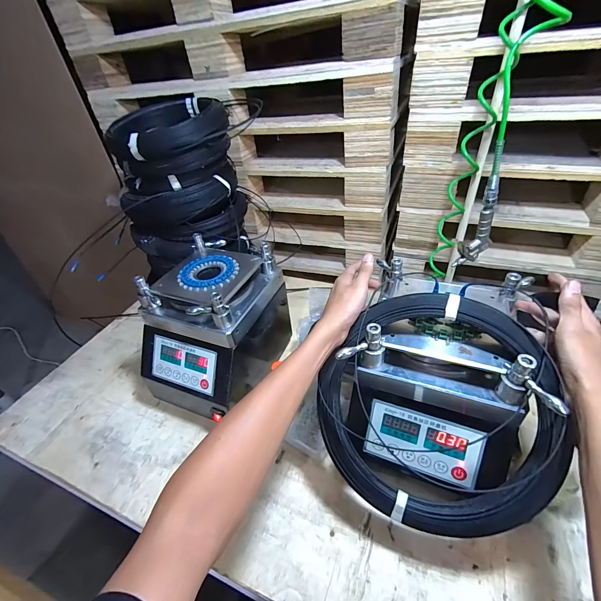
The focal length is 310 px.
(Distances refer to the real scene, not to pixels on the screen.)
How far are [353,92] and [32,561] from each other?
1861mm

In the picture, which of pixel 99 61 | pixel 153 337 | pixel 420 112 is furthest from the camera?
pixel 99 61

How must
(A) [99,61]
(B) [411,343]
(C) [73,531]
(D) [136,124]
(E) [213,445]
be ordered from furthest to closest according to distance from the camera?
(C) [73,531] → (A) [99,61] → (D) [136,124] → (B) [411,343] → (E) [213,445]

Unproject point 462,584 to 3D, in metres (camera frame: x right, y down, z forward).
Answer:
(0.228, 0.400, 0.437)

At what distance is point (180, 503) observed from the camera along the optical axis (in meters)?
0.262

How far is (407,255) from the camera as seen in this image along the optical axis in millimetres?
965

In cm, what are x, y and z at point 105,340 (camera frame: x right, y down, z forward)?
(-56.4, 11.5, 89.9)

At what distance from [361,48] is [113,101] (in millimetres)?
846

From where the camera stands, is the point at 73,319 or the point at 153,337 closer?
the point at 153,337

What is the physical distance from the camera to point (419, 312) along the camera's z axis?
42.1cm

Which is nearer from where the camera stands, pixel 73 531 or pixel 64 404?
pixel 64 404

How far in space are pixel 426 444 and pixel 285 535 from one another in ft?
0.894

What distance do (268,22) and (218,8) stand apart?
0.166 metres

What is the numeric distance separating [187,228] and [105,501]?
0.629 m

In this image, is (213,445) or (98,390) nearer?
(213,445)

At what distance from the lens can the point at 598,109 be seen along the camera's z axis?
623 mm

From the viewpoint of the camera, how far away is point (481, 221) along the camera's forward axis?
0.621 metres

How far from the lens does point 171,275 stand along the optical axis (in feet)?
2.041

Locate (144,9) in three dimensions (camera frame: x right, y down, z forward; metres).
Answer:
(-0.507, -0.950, 1.013)

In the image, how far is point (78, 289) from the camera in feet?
4.005

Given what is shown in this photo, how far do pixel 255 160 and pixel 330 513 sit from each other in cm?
97.2

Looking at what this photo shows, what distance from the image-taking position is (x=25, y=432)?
0.695m

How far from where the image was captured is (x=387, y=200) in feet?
3.346
